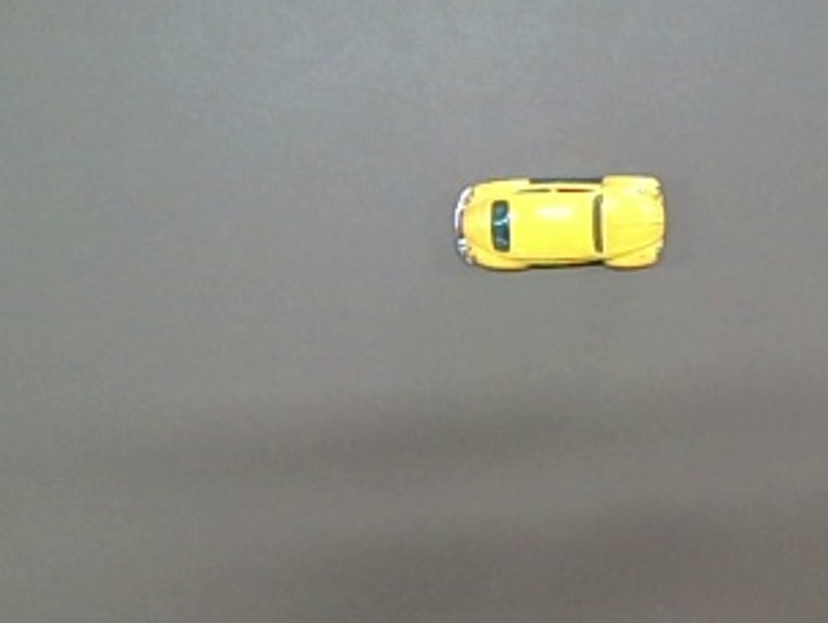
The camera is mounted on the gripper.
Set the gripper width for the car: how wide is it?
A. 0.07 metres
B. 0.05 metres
B. 0.05 metres
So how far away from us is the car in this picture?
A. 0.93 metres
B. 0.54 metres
B. 0.54 metres
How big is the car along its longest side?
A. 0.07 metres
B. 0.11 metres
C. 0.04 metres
B. 0.11 metres
